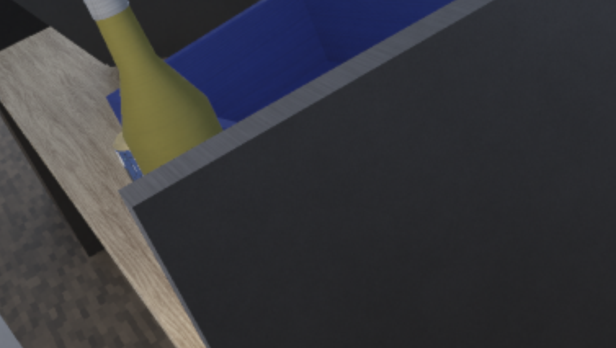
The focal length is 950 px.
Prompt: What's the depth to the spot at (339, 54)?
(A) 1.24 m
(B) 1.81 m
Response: A

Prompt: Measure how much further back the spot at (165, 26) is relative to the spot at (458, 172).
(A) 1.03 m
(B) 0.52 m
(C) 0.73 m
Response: A

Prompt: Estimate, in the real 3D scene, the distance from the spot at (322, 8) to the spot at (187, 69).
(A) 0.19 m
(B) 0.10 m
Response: A

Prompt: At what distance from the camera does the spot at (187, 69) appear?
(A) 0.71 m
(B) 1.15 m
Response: B

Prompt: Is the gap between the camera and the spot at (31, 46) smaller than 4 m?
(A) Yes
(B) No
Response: A

